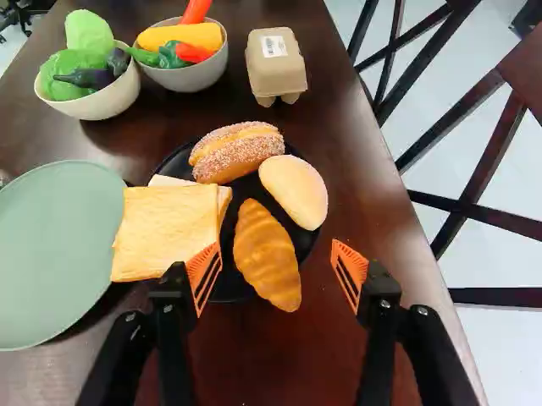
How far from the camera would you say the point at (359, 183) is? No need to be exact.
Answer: Roughly 0.31 meters.
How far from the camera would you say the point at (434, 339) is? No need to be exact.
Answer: Roughly 0.10 meters.
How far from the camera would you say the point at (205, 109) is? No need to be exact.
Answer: Roughly 0.37 meters.
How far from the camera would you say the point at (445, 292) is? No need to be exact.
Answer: Roughly 0.25 meters.
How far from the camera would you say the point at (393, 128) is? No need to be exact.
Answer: Roughly 1.30 meters.
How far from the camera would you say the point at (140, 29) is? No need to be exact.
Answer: Roughly 0.48 meters.
